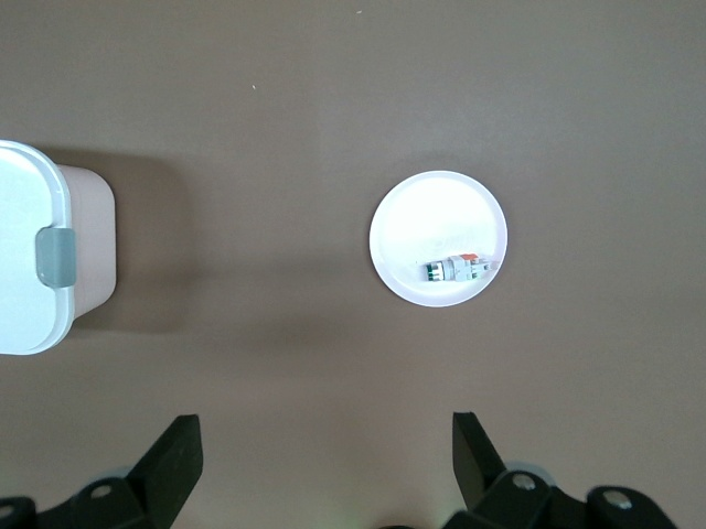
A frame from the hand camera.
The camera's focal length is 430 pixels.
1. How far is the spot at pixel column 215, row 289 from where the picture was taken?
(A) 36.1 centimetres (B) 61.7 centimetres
B
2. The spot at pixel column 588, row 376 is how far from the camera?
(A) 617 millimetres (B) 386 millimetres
A
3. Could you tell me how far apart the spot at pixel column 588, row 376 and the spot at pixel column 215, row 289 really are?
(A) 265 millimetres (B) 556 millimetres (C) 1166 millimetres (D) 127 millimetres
B
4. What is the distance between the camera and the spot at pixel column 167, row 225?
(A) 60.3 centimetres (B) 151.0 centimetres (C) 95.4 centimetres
A
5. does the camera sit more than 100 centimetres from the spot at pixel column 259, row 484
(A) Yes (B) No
B
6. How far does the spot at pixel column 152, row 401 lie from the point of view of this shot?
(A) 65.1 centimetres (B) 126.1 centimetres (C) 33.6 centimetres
A
